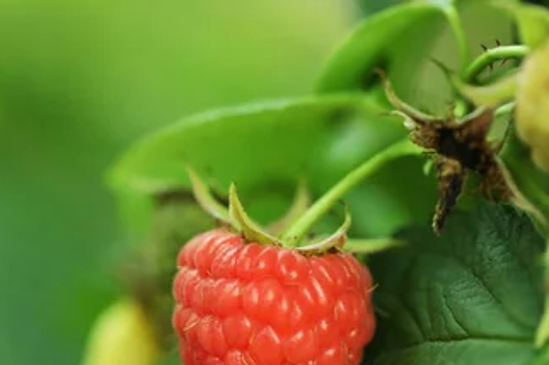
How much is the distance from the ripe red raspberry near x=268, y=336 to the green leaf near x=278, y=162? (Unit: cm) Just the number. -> 3.3
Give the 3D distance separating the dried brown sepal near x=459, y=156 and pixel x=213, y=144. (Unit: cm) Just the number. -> 3.8
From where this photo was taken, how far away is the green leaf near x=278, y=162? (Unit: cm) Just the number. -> 22.5
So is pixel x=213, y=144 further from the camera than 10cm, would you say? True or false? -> True
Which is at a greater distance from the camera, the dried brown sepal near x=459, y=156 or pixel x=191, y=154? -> pixel x=191, y=154
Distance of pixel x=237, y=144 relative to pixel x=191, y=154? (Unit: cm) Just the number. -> 0.6
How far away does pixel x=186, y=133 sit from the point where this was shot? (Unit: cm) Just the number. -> 21.7
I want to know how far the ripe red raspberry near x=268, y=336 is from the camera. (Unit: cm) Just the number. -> 19.9
